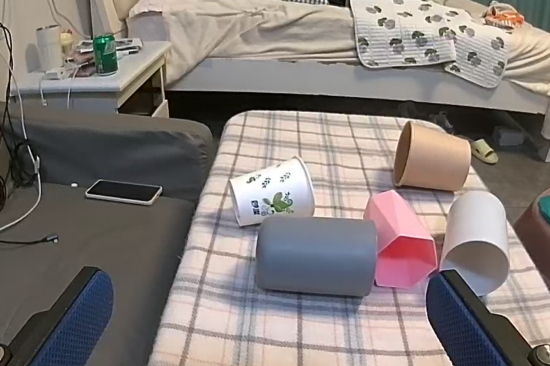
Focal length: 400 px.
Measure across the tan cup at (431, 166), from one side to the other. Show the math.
True size ≈ 7.9 cm
Opposite edges: (429, 189), (435, 128)
Size in the image = √((435 − 429)² + (189 − 128)²) = 61 px
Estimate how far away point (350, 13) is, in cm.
143.4
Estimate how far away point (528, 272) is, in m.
0.36
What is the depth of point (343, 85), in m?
1.49
